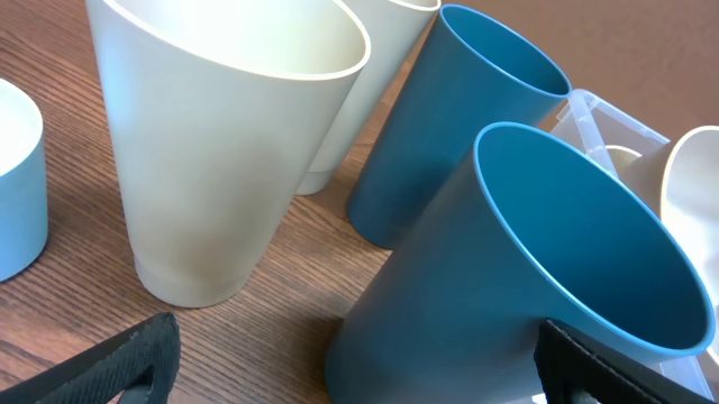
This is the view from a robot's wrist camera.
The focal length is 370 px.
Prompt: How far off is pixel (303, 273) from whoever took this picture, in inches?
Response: 10.1 inches

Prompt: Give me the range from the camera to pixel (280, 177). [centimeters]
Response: 13.8 centimeters

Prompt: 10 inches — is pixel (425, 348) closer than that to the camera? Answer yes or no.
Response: yes

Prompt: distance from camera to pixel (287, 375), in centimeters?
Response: 20.9 centimeters

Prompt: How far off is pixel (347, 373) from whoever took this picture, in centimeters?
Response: 18.1 centimeters

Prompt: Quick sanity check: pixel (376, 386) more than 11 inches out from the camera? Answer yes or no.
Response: no

